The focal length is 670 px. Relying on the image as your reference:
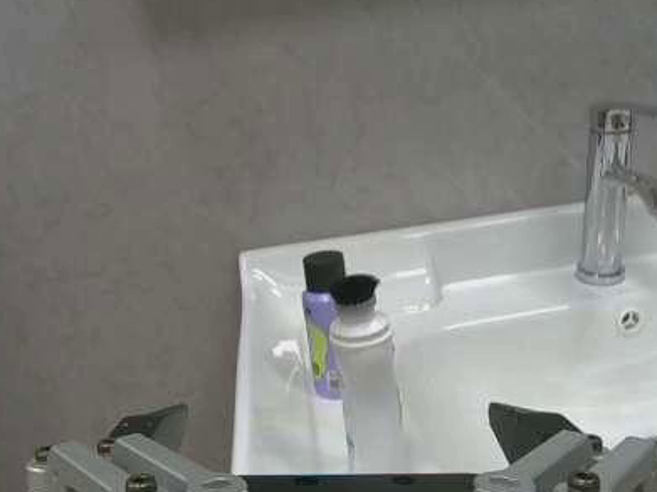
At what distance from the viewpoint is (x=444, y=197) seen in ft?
2.50

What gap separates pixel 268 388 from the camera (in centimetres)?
52.6

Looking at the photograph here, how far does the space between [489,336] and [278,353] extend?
22.5cm

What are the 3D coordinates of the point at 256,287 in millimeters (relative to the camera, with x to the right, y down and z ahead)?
(-78, 46, 710)

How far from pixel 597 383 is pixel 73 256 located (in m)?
0.58

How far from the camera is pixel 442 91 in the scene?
725 mm

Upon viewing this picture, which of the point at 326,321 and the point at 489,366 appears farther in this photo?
the point at 489,366

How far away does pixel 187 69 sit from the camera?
690 mm

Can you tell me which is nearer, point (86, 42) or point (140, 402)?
point (86, 42)

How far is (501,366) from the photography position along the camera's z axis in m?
0.68

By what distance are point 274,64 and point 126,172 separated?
19.7 cm

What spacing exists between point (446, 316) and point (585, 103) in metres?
0.29

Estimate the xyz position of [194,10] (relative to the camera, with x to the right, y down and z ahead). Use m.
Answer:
(-0.137, -0.239, 0.674)

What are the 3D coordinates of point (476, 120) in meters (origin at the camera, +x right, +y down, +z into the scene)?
(0.162, -0.138, 0.739)

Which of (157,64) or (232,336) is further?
(232,336)

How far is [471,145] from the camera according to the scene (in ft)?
2.45

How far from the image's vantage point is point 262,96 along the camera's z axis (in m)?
0.71

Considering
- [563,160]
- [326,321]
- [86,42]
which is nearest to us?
[326,321]

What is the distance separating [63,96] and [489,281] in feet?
1.66

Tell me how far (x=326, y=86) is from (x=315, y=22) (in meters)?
0.07

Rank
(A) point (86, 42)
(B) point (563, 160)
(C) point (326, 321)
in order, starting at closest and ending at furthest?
(C) point (326, 321) → (A) point (86, 42) → (B) point (563, 160)

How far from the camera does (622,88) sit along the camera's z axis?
74.8 cm

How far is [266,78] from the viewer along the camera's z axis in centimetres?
70.1
